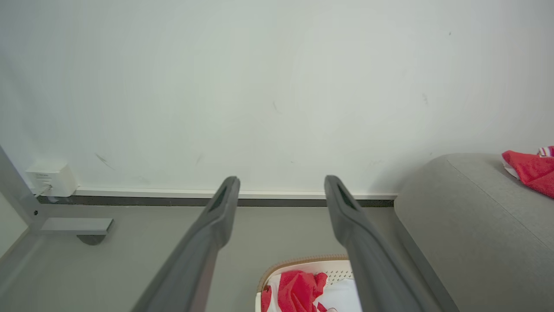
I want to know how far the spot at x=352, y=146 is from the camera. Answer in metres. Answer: around 0.664 m
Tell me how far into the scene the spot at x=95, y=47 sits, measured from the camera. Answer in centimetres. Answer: around 43.5 cm
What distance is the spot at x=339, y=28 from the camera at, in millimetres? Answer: around 471 mm
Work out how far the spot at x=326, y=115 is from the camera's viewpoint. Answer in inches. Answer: around 23.3 in
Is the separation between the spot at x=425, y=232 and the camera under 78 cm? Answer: yes
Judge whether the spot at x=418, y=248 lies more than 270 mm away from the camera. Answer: yes
